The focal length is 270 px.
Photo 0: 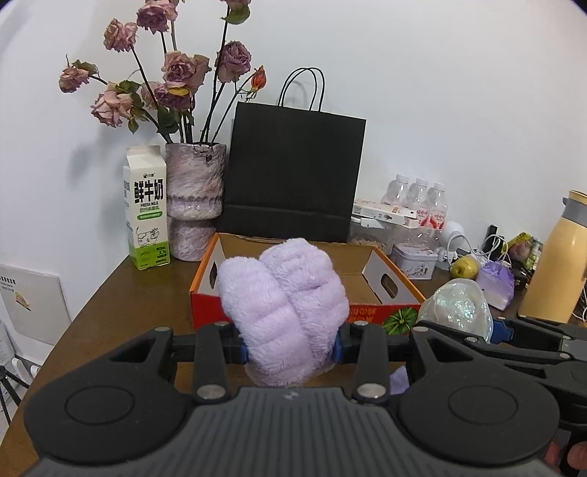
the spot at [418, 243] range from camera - 66 centimeters
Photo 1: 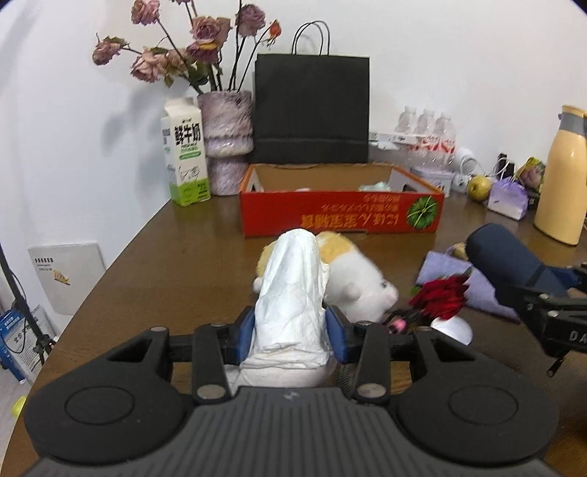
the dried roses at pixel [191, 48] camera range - 38 centimeters
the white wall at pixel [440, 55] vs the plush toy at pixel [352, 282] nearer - the plush toy
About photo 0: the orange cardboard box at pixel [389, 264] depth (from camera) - 49 centimeters
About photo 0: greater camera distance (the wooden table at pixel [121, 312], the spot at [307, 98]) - the spot at [307, 98]
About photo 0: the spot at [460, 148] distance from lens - 63 centimeters
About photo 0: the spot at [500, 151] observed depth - 64 centimeters
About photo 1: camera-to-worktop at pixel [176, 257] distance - 36 centimeters
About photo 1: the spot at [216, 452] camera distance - 4 centimeters
